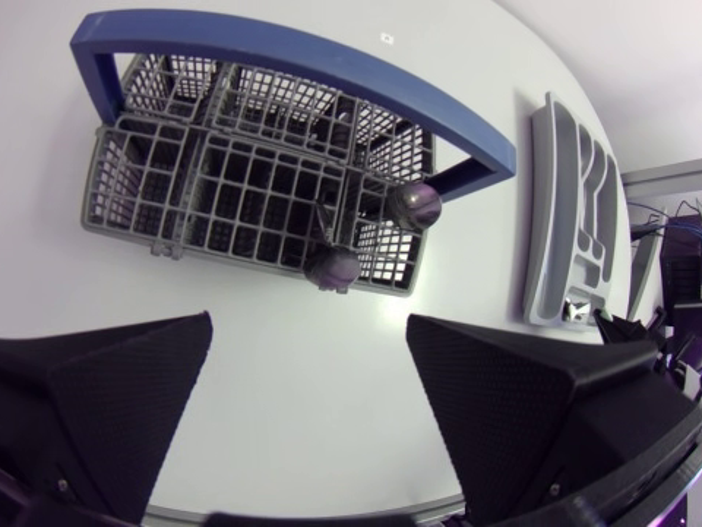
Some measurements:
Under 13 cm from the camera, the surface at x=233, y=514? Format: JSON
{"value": false}

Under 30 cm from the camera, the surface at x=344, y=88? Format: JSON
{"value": true}

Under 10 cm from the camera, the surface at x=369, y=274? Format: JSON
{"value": false}

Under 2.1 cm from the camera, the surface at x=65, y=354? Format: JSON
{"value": false}

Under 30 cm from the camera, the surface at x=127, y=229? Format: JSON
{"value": true}

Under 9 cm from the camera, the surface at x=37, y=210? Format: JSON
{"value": false}

